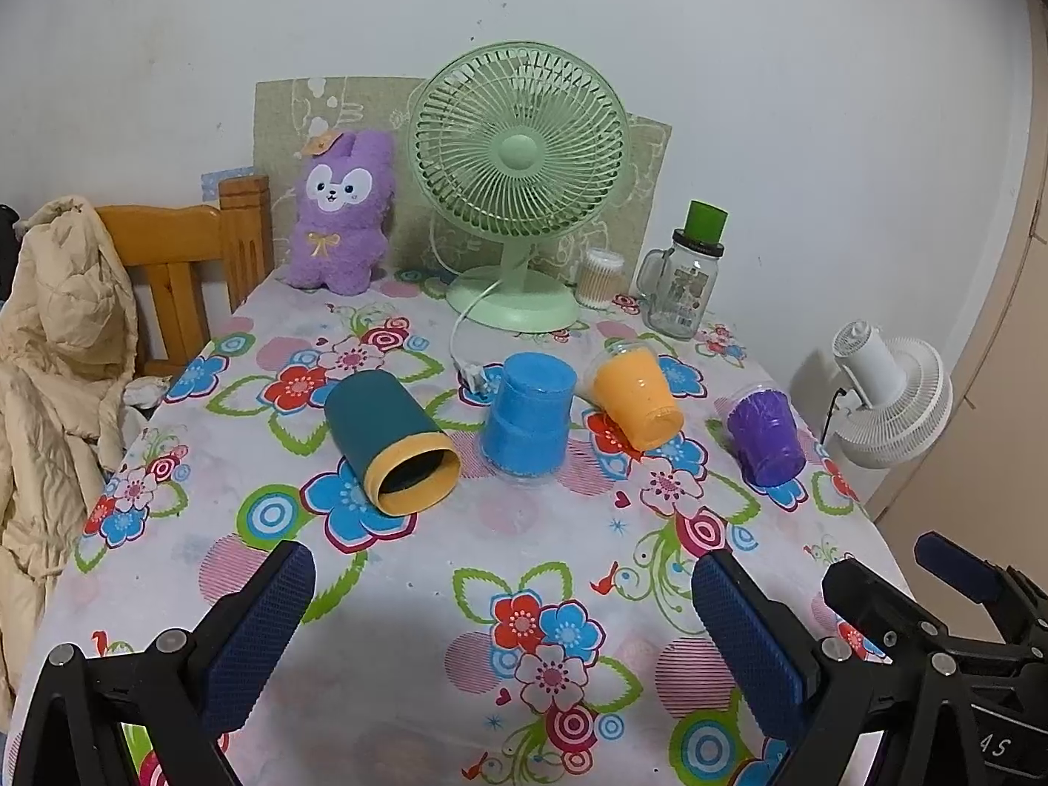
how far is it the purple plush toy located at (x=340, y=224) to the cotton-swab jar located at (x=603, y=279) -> Approx. 35.9 cm
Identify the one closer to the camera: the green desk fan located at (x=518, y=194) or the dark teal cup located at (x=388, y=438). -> The dark teal cup
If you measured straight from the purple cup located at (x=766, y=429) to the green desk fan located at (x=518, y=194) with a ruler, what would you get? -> Approx. 32.2 cm
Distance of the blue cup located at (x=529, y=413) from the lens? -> Approx. 31.3 cm
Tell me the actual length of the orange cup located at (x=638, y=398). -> Approx. 9.0 cm
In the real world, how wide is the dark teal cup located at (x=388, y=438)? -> Approx. 6.6 cm
